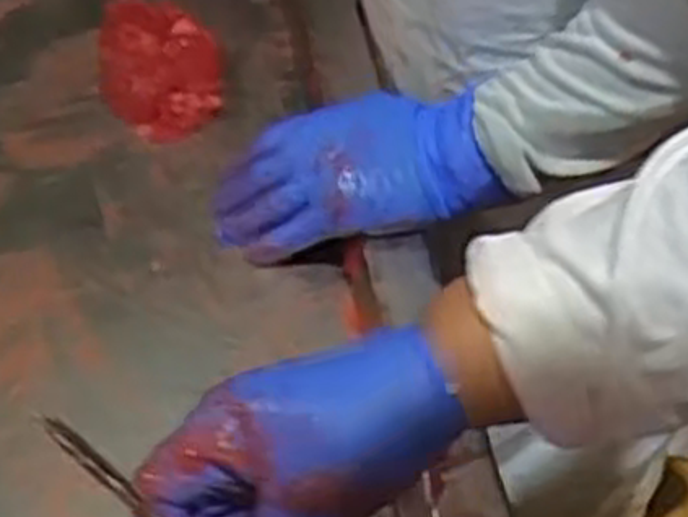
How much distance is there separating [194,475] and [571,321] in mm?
154

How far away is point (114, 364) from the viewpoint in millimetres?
666

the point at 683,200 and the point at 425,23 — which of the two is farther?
the point at 425,23

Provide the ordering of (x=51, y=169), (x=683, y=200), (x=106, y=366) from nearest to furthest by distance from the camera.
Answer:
(x=683, y=200), (x=106, y=366), (x=51, y=169)

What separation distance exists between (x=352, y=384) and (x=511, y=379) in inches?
2.39

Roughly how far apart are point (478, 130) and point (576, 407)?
0.711 feet

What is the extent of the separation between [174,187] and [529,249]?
1.110ft

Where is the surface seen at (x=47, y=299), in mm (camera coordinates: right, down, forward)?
(-170, 24, 683)

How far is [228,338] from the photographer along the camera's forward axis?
0.68 m

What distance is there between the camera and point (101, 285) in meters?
0.69

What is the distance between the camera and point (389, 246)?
2.234 ft

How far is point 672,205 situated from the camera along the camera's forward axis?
0.45 meters

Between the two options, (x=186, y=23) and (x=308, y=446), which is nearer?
(x=308, y=446)

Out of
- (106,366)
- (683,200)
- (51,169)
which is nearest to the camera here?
(683,200)

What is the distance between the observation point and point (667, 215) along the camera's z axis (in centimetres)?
44.4

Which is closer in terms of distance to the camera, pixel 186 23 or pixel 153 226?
pixel 153 226

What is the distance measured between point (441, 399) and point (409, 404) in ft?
0.04

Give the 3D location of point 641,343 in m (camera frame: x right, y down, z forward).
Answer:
(0.109, 0.032, 0.450)

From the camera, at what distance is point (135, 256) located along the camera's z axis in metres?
0.71

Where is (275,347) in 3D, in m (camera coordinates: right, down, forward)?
(-0.039, 0.050, 0.682)

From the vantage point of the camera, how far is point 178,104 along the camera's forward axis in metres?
0.77

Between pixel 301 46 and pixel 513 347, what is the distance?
16.15 inches

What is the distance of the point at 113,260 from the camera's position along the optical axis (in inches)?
27.75
